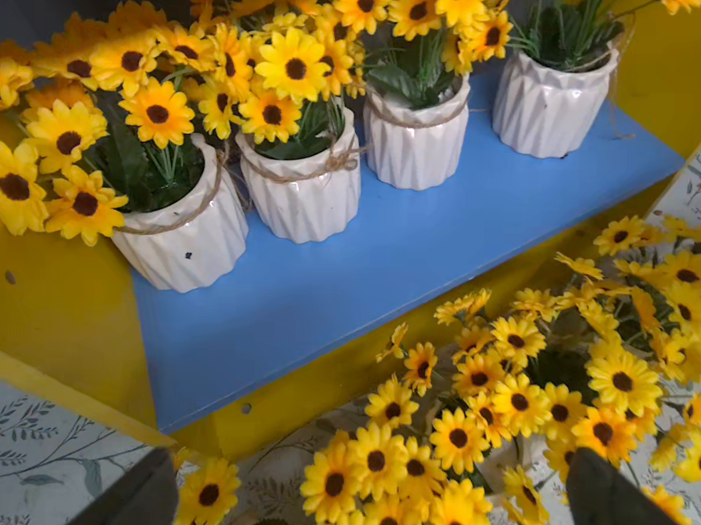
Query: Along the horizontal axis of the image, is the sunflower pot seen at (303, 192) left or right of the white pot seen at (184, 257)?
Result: Right.
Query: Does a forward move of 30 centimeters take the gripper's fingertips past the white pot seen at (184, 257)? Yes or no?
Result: Yes.
